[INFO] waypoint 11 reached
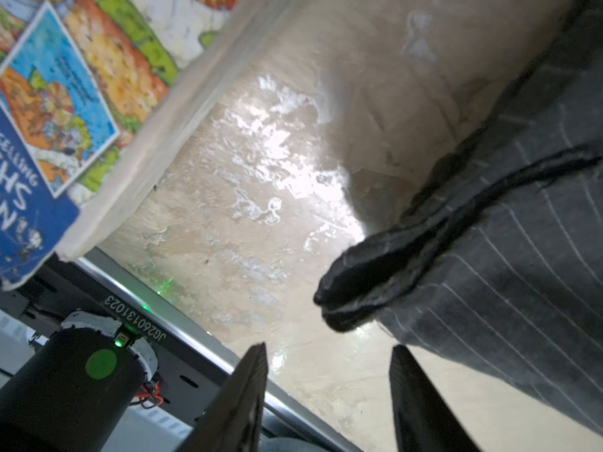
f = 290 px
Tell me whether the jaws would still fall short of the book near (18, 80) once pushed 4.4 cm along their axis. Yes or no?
no
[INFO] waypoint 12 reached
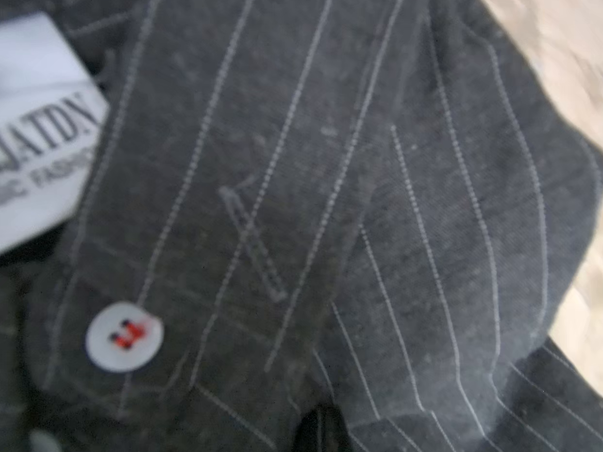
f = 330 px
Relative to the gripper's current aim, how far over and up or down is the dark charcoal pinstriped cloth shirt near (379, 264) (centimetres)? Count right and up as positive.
[+1.7, +4.2]
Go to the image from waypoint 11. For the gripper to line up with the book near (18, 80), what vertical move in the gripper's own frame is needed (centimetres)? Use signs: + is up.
+7.8
